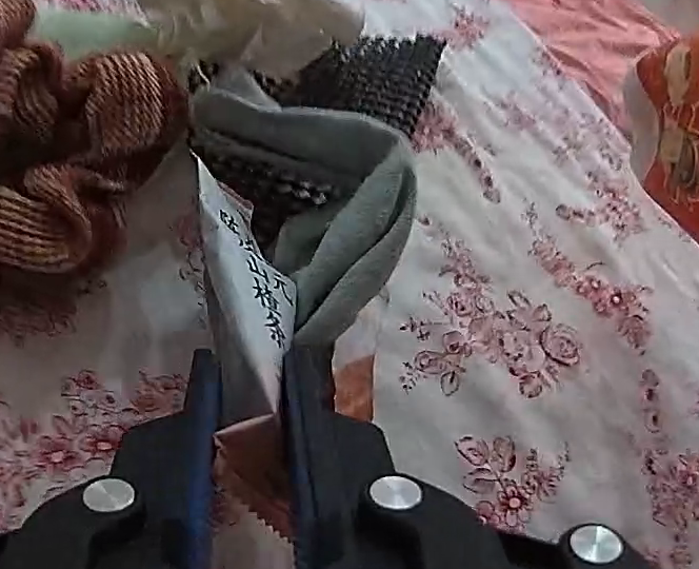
If you stretched a string from point 279,488 straight to point 84,345, how long would it be?
Answer:
Around 70 mm
Estimate how far from the lens point 84,345 is.
Answer:
Around 156 mm
Any idea how far point 543,305 is from point 697,99?
Answer:
Around 89 mm
How far does point 613,387 lie from the point of view of this shot?
Answer:
Around 212 mm
Tell me the distance from the camera to point 543,305.
Answer:
Around 223 mm
What's the distance from my viewpoint to point 241,525?
Answer:
Around 144 mm
What's the range from the camera to point 279,488?
Answer:
Around 117 mm
